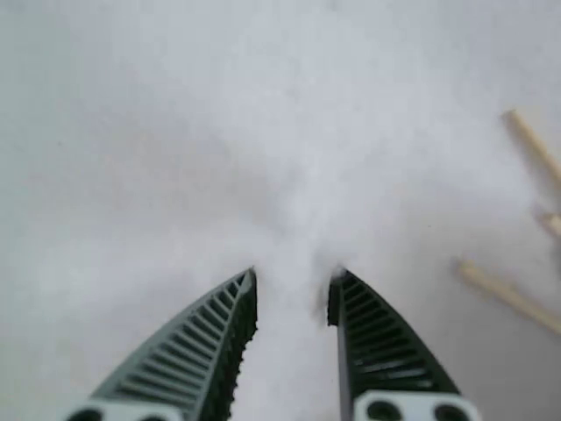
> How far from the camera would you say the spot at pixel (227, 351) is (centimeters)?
9.5 centimeters.
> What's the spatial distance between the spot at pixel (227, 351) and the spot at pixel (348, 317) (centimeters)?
My estimate is 3.5 centimeters.
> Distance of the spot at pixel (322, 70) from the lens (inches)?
The spot at pixel (322, 70) sits about 5.7 inches away.
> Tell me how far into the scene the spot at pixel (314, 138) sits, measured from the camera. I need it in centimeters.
14.9 centimeters from the camera.
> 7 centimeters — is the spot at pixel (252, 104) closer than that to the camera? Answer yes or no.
no
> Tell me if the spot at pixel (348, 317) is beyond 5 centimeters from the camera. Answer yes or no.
yes
